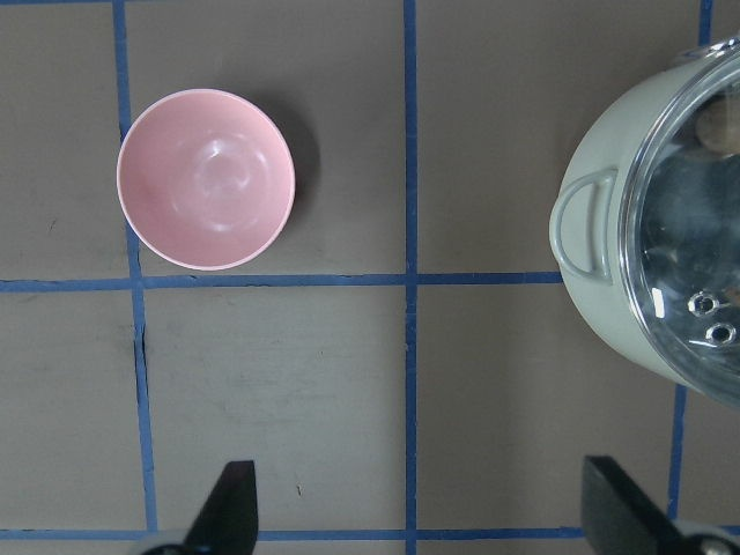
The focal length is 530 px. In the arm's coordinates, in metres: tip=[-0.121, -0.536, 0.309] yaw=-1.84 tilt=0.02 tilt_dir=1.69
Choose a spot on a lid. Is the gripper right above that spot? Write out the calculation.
Lid: pixel (679, 219)
Spot straight below the gripper: (394, 305)
Gap right in the image ~ 0.223 m
Gap up in the image ~ 0.073 m
Image right, in the arm's axes = (cos(yaw), sin(yaw)) = (cos(-1.84), sin(-1.84)) = (-0.266, -0.964)
Image up, in the arm's axes = (-sin(yaw), cos(yaw)) = (0.964, -0.266)
Move = gap right * image right + gap up * image up = 0.223 * (-0.266, -0.964) + 0.073 * (0.964, -0.266) = (0.011, -0.234) m
Target = tip + move = (-0.121, -0.536) + (0.011, -0.234) = (-0.110, -0.770) m
Length of the move = sqrt(0.011**2 + (-0.234)**2) = 0.234 m
Lined up (within 0.02 m)? 0.234 >= 0.02, so no
